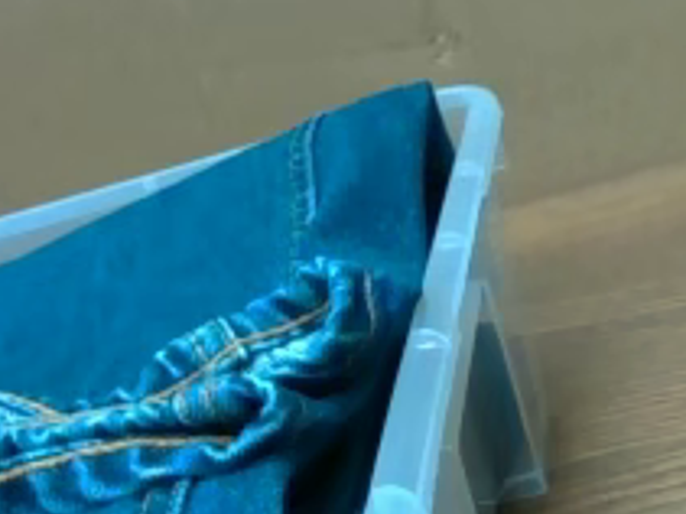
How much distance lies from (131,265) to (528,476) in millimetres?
167

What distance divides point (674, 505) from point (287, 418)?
0.189 metres

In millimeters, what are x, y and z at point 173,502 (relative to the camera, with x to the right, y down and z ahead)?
(-35, 53, 235)

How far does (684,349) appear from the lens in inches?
17.39

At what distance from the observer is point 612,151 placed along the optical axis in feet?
2.026

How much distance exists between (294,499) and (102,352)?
0.459 ft

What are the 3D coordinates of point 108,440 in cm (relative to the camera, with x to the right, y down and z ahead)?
(-5.3, 4.2, 25.5)

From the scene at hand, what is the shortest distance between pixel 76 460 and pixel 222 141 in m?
0.433

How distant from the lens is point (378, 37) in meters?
0.617

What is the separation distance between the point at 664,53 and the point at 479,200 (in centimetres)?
31.8

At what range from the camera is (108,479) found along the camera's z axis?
248 mm

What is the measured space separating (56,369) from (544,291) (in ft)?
0.863

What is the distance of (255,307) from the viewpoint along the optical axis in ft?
0.907

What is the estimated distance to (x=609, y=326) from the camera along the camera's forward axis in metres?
0.482

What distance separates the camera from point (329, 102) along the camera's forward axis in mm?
641

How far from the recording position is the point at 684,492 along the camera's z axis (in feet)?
1.203

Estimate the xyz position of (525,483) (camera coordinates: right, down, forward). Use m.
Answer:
(0.071, 0.087, 0.400)

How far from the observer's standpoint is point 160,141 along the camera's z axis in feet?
2.221
